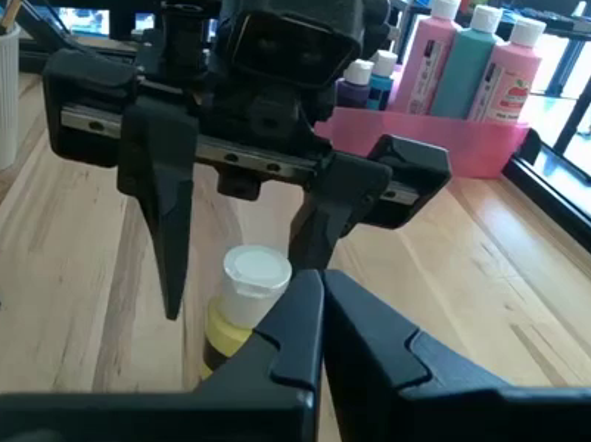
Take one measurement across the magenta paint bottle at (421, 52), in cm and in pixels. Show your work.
Actual size ≈ 4.3 cm
Opposite edges: (409, 48), (445, 62)
Size in the image = √((445 − 409)² + (62 − 48)²) = 39 px
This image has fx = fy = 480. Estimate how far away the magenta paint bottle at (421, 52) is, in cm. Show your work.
Distance = focal length × actual size / size in the image = 480 × 4.3 / 39 = 52.9 cm
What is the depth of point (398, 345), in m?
0.069
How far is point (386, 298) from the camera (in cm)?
33.2
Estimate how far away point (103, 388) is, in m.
0.237
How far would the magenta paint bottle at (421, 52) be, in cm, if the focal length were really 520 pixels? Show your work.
Distance = focal length × actual size / size in the image = 520 × 4.3 / 39 = 57.3 cm
